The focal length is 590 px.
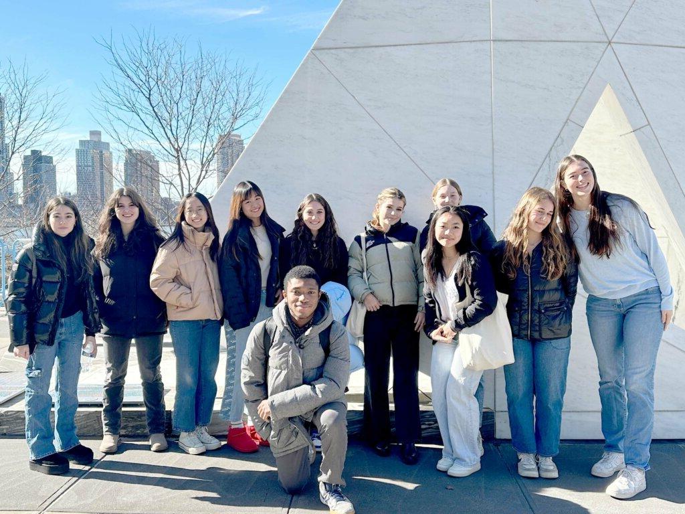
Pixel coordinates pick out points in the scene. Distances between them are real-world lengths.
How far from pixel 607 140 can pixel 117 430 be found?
543cm

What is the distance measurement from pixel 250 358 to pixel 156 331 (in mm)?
955

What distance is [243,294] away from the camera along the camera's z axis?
13.4 ft

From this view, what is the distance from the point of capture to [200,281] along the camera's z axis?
408 cm

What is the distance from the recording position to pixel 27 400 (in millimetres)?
3791

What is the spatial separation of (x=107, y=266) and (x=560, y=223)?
303 centimetres

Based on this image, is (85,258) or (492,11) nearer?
(85,258)

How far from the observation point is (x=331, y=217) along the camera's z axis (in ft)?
13.7

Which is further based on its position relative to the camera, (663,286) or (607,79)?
(607,79)

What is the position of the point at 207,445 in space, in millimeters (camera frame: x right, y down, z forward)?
(-958, 1332, 4172)

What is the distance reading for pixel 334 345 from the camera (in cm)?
353

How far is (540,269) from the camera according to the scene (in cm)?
361

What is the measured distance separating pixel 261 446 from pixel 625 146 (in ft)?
12.8

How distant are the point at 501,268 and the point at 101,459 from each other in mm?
2982

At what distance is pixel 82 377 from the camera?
17.6 ft

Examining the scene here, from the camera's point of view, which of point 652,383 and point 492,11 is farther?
point 492,11

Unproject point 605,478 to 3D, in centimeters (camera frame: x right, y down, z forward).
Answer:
(167, 141, 374)

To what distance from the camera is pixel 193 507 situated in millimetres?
3357

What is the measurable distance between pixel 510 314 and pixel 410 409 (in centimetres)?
95

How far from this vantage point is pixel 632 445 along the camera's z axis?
141 inches

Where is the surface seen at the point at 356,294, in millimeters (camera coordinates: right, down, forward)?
(100, 262, 4090)
